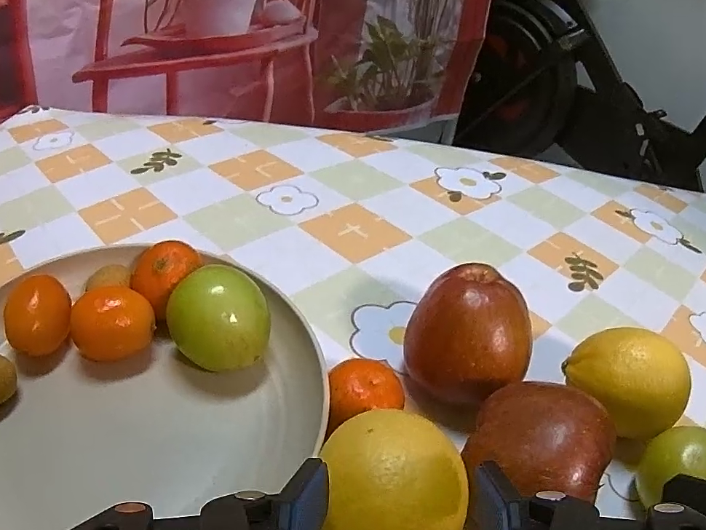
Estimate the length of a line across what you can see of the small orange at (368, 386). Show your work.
Physical size ≈ 3.1 cm
Endpoints: (329, 401), (397, 376)
Size in pixels = √((397 − 329)² + (401 − 376)²) = 72 px
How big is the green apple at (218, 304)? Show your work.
Physical size ≈ 4.9 cm
Endpoints: (218, 263), (218, 372)
Size in pixels = 372 − 263 = 109 px
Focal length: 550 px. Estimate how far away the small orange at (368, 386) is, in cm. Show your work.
Distance = focal length × physical size / size in pixels = 550 × 3.1 / 72 = 23.7 cm
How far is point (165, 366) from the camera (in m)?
0.241
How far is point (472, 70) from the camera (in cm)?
125.9
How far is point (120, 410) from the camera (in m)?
0.220
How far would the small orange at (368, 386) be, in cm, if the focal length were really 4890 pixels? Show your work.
Distance = focal length × physical size / size in pixels = 4890 × 3.1 / 72 = 210.5 cm
